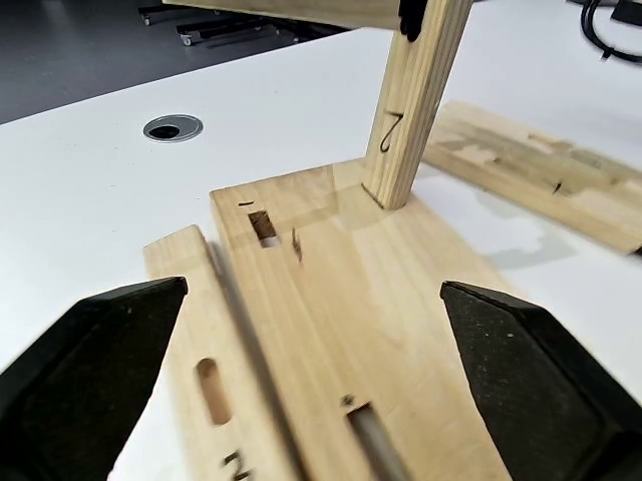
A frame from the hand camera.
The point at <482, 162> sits 10.2 in from the camera.
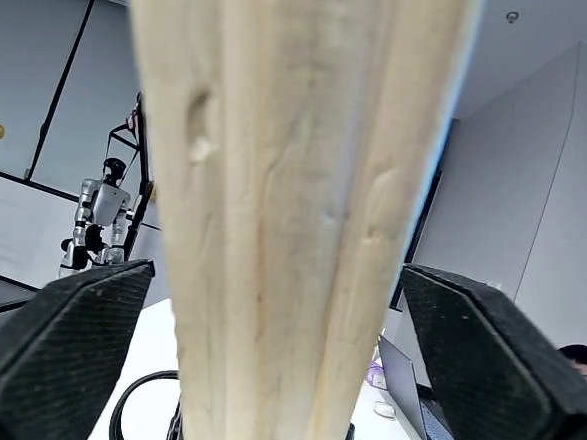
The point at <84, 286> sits 2.5 in from the camera.
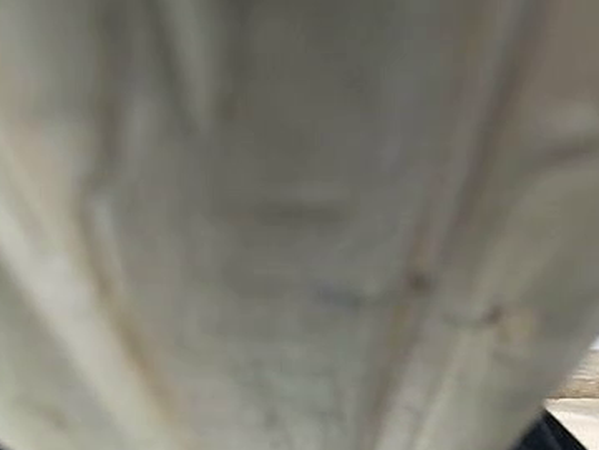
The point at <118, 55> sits 1.4 in from the camera.
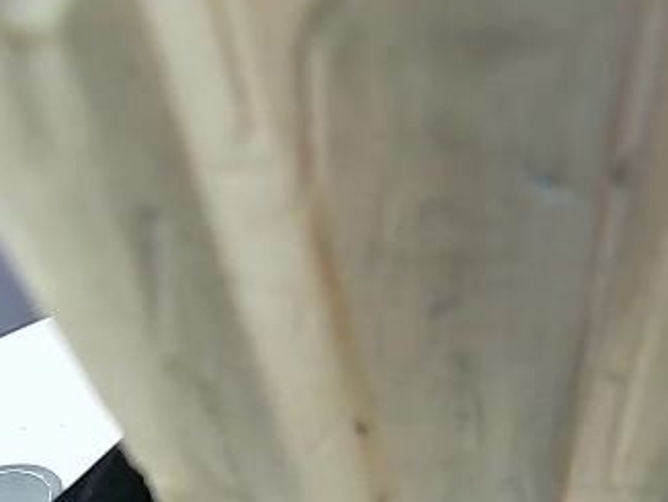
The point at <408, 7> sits 1.3 in from the camera.
